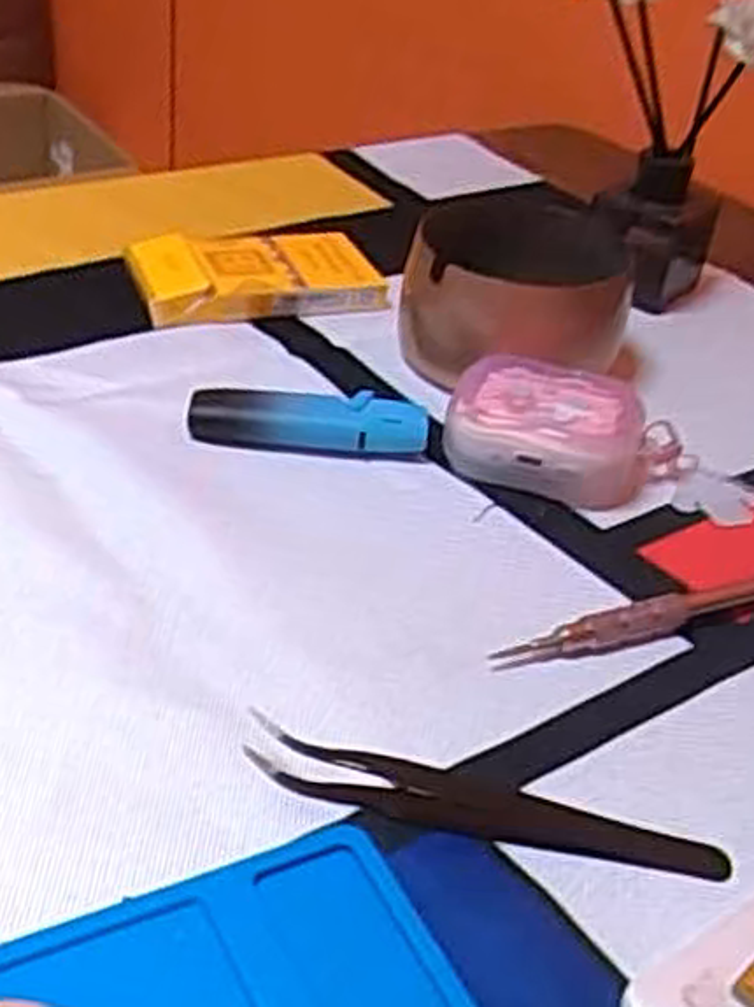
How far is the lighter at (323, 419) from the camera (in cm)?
42.0
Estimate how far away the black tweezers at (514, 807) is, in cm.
28.8
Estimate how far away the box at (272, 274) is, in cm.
51.2
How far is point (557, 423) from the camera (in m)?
0.404
